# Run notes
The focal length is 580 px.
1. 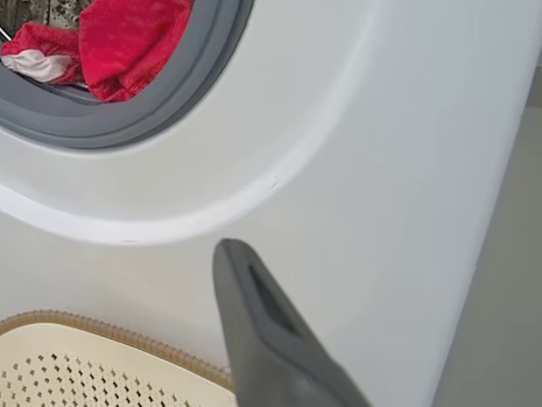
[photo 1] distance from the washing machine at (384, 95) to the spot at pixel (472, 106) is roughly 3.9 centimetres
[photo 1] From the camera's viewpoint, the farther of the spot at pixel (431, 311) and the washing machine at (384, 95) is the spot at pixel (431, 311).
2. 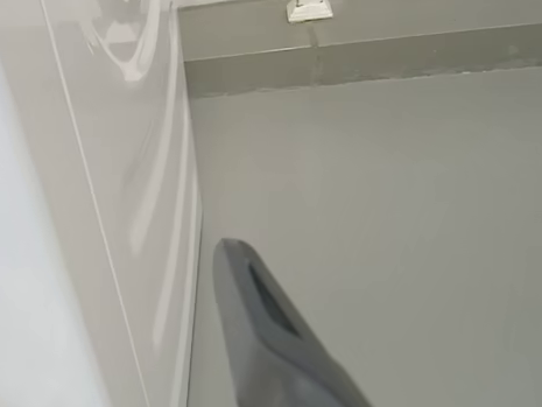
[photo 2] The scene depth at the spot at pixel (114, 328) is 29.6 centimetres.
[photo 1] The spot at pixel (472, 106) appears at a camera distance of 31.2 centimetres.
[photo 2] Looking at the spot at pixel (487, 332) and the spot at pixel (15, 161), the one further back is the spot at pixel (487, 332).
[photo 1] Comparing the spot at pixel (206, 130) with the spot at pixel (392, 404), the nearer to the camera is the spot at pixel (206, 130).
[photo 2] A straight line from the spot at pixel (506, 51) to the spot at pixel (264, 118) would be 39.1 centimetres long.
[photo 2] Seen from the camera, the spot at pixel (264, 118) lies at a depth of 101.2 centimetres.
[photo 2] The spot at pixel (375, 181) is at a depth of 86.4 centimetres.
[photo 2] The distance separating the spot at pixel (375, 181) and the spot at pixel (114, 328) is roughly 61.4 centimetres.
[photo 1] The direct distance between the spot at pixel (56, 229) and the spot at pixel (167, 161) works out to 13.8 centimetres.
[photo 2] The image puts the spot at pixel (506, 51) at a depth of 107.2 centimetres.
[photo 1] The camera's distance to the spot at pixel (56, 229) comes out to 47.9 centimetres.
